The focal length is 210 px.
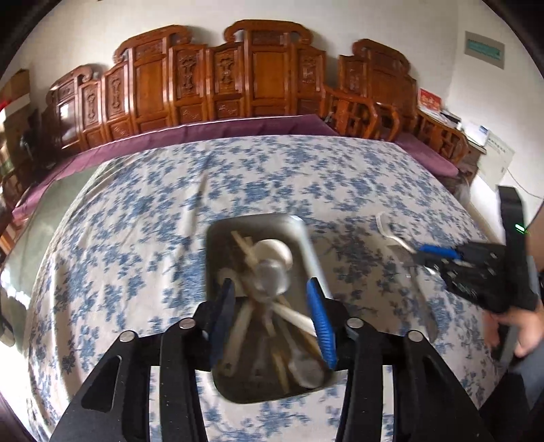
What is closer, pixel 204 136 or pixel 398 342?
pixel 398 342

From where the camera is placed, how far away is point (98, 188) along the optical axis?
393mm

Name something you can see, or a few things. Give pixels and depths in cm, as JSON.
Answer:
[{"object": "metal spoon", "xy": [270, 273], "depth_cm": 23.7}, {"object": "metal tray", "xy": [307, 238], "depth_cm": 24.2}, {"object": "tablecloth", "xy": [135, 238], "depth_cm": 29.7}]

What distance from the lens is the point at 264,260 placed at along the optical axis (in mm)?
252

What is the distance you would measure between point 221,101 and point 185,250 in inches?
41.69

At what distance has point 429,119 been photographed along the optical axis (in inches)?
40.33

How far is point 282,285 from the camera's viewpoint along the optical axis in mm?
231

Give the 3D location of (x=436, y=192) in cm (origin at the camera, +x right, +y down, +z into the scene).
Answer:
(46.6, -10.9, 44.8)

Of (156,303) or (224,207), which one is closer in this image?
(156,303)

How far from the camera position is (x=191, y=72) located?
865 mm

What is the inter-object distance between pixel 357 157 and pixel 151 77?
1.201m

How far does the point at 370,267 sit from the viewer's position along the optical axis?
28.1cm

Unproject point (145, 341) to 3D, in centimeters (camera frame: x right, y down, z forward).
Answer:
(-5.4, 4.8, 6.9)

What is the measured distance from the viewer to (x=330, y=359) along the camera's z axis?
0.213 feet

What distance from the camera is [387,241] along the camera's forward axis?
0.317 m

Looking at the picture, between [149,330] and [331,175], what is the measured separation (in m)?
0.445

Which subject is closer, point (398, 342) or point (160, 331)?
point (398, 342)

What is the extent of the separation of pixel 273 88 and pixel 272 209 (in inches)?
40.14
